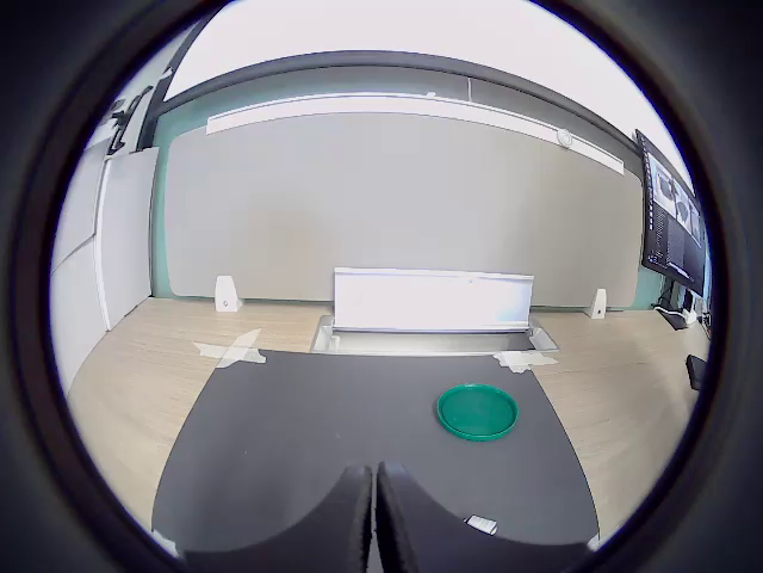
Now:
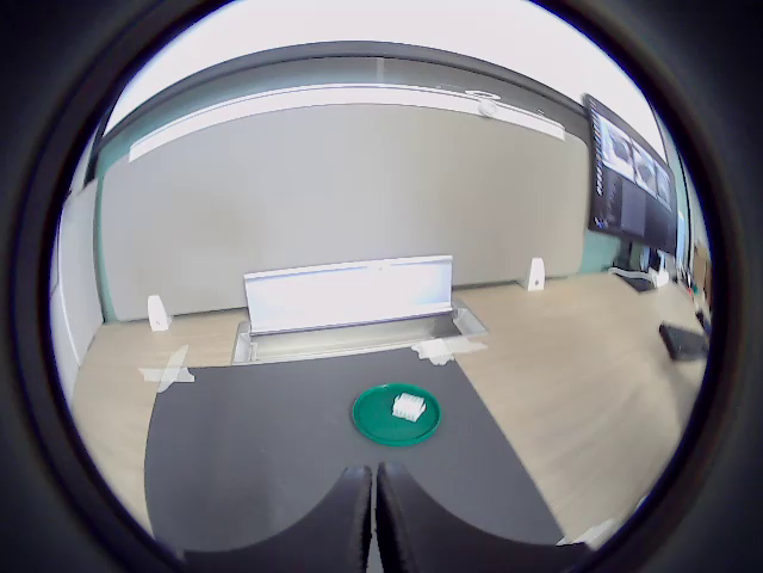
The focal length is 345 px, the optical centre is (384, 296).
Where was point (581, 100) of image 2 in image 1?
[633, 137]
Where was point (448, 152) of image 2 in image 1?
[536, 178]
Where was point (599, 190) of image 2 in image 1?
[650, 226]
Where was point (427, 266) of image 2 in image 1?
[509, 284]
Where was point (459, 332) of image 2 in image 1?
[534, 348]
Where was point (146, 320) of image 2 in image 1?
[210, 299]
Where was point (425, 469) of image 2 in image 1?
[499, 462]
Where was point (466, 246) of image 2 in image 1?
[545, 269]
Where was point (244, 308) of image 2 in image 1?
[329, 302]
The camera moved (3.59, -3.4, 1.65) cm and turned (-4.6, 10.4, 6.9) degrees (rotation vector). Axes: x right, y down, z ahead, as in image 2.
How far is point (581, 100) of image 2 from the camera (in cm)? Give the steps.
In image 1: (633, 137)
Lens distortion: too large to triangulate
Estimated depth ≈ 43.4 cm
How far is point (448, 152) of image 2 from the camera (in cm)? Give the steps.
In image 1: (536, 178)
Lens distortion: too large to triangulate
Estimated depth ≈ 44.6 cm
